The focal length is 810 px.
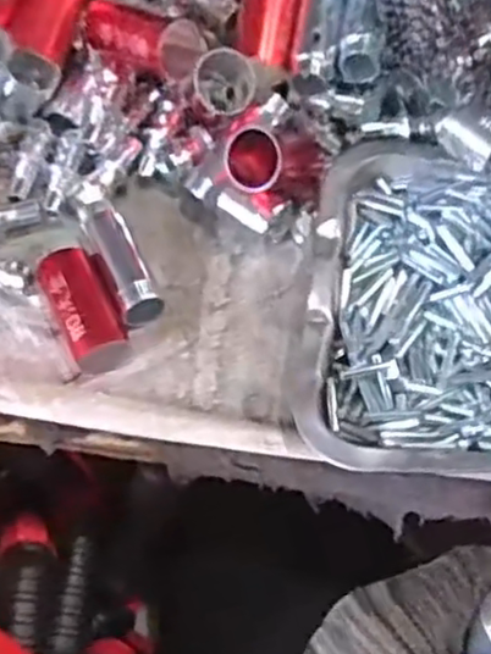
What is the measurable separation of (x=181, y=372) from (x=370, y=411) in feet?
0.330

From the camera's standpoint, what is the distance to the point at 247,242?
1.491ft

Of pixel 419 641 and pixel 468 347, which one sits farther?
pixel 468 347

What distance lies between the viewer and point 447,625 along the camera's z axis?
25.3 centimetres

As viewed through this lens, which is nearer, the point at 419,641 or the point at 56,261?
the point at 419,641

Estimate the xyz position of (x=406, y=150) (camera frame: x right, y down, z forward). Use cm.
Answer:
(8.8, -9.4, 44.8)

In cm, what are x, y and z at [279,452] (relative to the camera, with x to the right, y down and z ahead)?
(1.7, 6.2, 39.2)

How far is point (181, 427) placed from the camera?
397 mm

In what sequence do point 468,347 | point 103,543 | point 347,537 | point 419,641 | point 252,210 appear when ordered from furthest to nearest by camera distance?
point 347,537 > point 103,543 > point 252,210 > point 468,347 > point 419,641

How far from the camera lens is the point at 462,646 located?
0.259 metres

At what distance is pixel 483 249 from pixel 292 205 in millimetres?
106

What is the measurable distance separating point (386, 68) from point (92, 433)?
0.248 meters

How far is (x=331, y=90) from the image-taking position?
0.459 meters

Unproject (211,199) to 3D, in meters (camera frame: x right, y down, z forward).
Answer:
(-0.017, -0.067, 0.450)

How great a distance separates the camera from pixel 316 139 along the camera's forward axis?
0.472 m

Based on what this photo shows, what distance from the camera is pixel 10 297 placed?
17.25 inches

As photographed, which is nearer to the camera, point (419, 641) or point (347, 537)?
point (419, 641)

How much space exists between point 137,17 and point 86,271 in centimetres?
15.4

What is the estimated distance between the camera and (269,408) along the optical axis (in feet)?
1.346

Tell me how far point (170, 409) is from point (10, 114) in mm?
198

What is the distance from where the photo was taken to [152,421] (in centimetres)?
39.9

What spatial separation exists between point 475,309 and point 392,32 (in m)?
0.157

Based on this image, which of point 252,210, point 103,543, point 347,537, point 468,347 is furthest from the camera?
point 347,537
